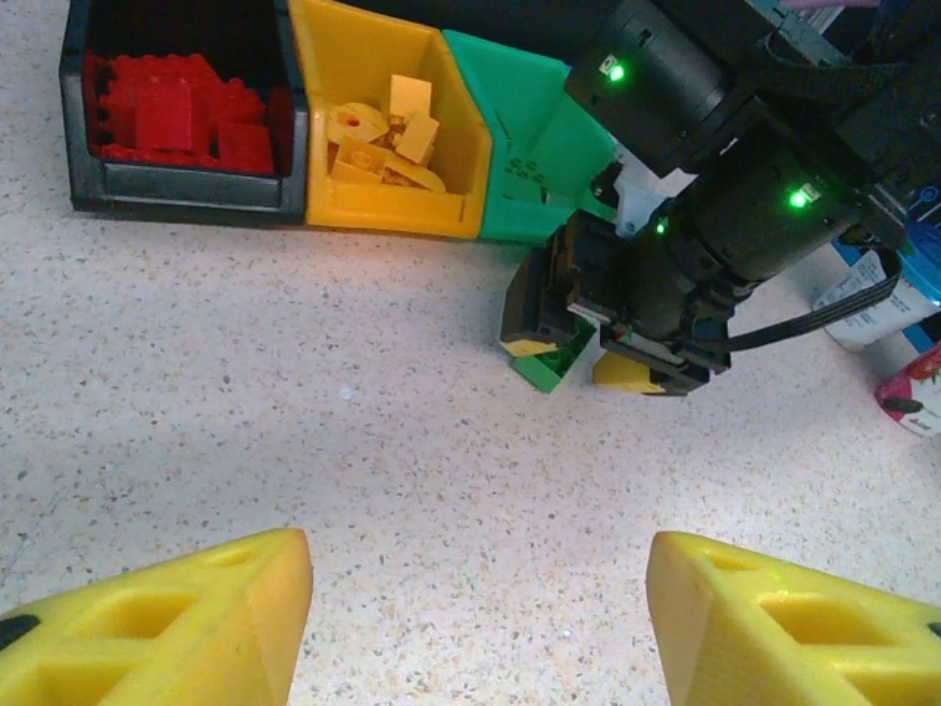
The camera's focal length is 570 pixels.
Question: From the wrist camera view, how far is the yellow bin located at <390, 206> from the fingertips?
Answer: 12.3 inches

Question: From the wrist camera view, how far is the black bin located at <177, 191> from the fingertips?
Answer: 12.0 inches

